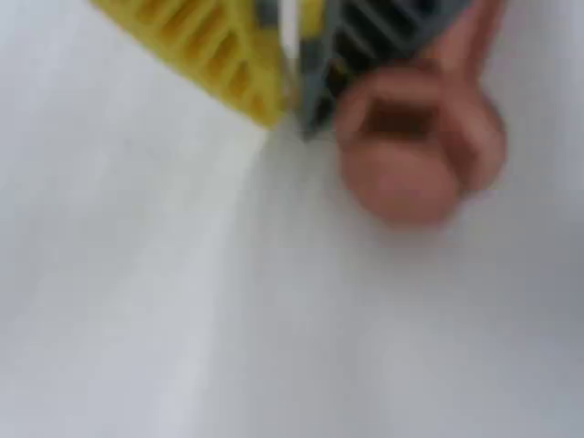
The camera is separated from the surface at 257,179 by 4.8 inches.
